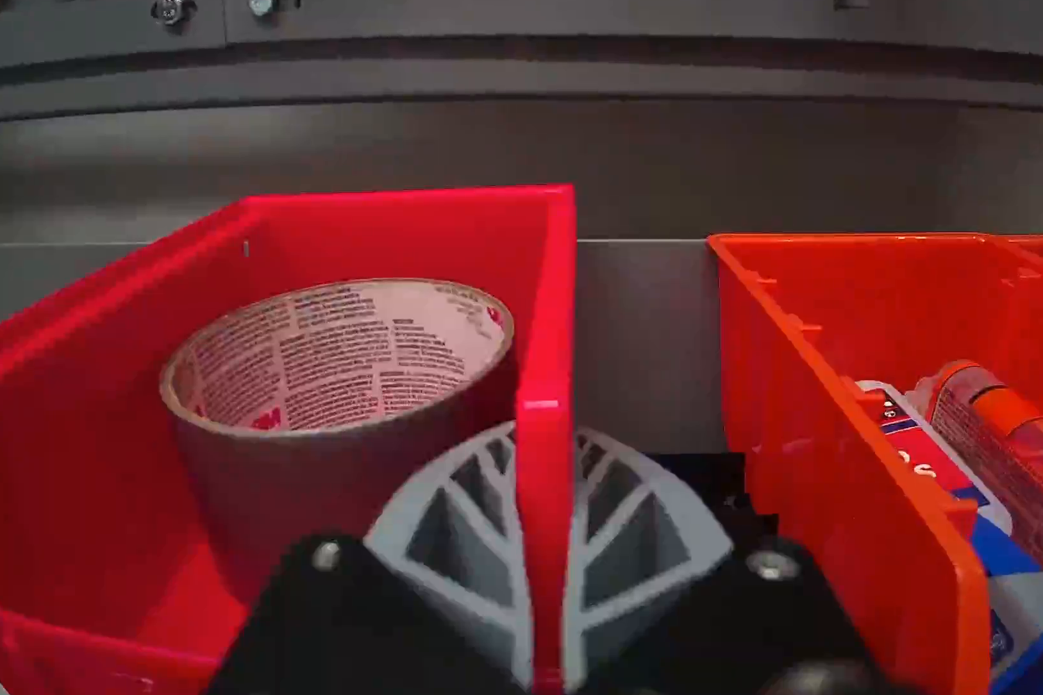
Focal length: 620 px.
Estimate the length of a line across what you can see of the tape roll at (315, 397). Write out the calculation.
Real size: about 8.3 cm
Opposite edges: (193, 485), (499, 301)
Size in the image = sqrt((499 - 193)^2 + (485 - 301)^2) = 357 px
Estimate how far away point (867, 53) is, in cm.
21.7
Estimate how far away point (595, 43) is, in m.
0.217
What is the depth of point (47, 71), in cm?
22.0
